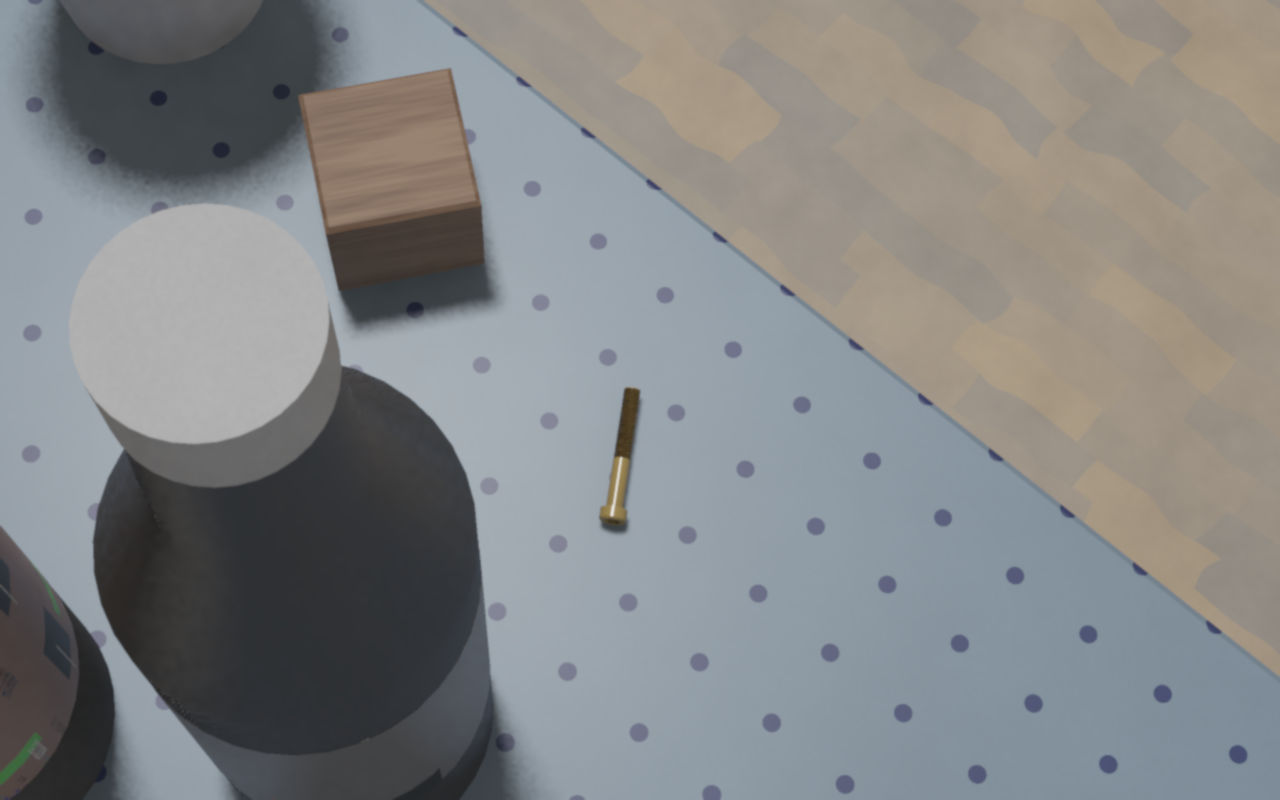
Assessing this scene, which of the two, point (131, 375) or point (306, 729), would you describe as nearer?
point (131, 375)

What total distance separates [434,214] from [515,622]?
0.091 m

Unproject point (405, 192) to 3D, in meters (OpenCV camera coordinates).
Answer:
(-0.051, -0.045, 0.473)

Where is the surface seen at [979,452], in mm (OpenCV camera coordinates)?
(78, 12, 496)

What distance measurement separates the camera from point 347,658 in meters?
0.320

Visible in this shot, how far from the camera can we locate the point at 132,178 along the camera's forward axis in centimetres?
50.9

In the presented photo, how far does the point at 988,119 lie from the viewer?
1422 mm

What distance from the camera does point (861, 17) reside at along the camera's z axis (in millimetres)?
1443

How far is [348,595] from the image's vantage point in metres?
0.310

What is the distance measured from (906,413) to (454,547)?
0.190 metres

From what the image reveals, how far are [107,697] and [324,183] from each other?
0.120 metres

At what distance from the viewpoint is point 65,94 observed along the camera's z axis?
1.691 ft

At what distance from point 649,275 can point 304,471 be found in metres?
0.242

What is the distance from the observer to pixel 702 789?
0.468 meters

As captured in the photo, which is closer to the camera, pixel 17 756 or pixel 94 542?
pixel 94 542

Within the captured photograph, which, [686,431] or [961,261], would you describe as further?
[961,261]

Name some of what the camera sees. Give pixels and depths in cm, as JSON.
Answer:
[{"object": "bottle", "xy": [278, 522], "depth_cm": 28.1}]

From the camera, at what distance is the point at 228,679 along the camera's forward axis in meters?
0.320
